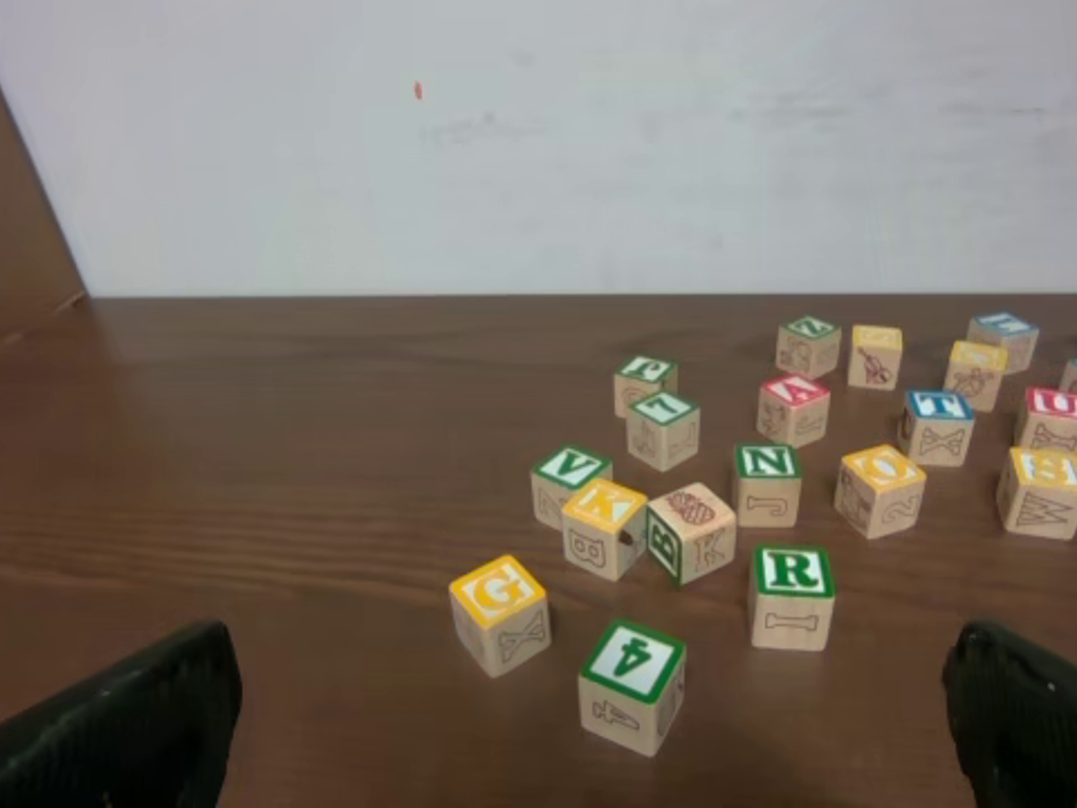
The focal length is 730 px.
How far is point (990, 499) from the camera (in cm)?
37.3
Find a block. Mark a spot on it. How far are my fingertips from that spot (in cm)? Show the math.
Where the fingertips would meet: pixel (576, 663), depth ≈ 9.5 cm
Block: pixel (631, 676), depth ≈ 25.6 cm
Ahead = object depth - fingertip depth = 25.6 - 9.5 = 16.1 cm
Right of the fingertips ≈ 1.8 cm
Down from the fingertips ≈ 6.2 cm
Distance = √(ahead² + right² + down²) = √(16.1² + 1.8² + 6.2²) = 17.3 cm
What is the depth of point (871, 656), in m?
0.29
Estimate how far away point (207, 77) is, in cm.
57.4
